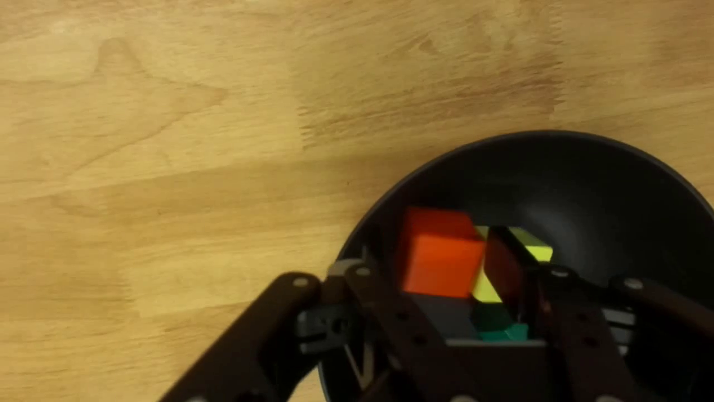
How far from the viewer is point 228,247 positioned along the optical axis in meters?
0.226

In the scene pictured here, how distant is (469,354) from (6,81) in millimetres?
253

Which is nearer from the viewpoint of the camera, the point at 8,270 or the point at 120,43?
the point at 120,43

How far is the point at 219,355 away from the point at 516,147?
0.438 feet

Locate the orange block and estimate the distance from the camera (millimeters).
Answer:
[443, 262], 172 millimeters

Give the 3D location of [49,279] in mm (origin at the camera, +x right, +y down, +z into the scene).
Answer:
(-174, 43, 230)

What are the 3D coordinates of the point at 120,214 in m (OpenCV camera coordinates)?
(-0.130, 0.006, 0.222)

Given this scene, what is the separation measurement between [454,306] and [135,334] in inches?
7.20

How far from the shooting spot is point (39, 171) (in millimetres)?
217

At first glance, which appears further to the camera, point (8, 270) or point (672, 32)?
point (8, 270)

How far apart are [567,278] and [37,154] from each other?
0.254m

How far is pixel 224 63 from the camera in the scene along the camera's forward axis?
8.13 inches

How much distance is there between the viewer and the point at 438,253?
17.0 cm

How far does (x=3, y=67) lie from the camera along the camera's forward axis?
0.206 m

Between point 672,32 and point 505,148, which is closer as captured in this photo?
point 505,148

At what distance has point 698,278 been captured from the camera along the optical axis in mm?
163

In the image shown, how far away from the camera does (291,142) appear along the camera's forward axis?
214 mm

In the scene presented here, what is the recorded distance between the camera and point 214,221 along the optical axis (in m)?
0.223
